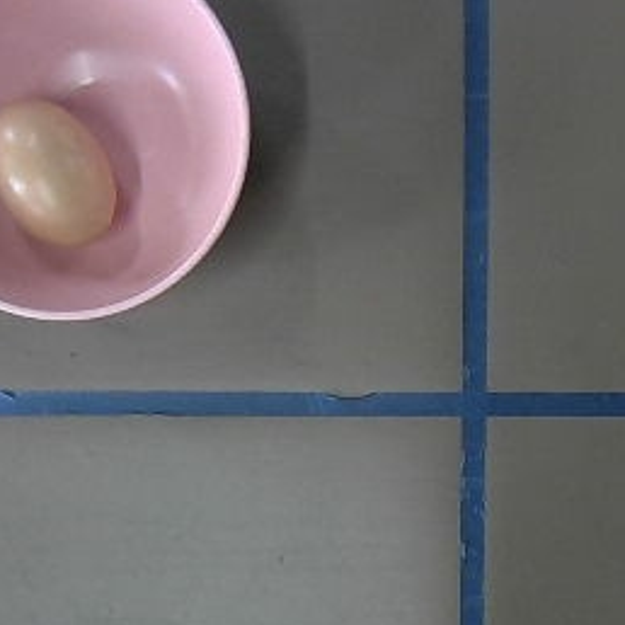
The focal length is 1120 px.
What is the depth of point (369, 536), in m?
0.459
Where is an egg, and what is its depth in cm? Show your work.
Location: (49, 173)
Edge pixels: (0, 110), (100, 235)
Span in the image = sqrt((100 - 0)^2 + (235 - 110)^2) = 160 px
True span ≈ 5.8 cm
Depth = focal length * true span / span in the image = 1120 * 5.8 / 160 = 40.6 cm
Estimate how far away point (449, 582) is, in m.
0.460
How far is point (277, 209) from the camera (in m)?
0.447
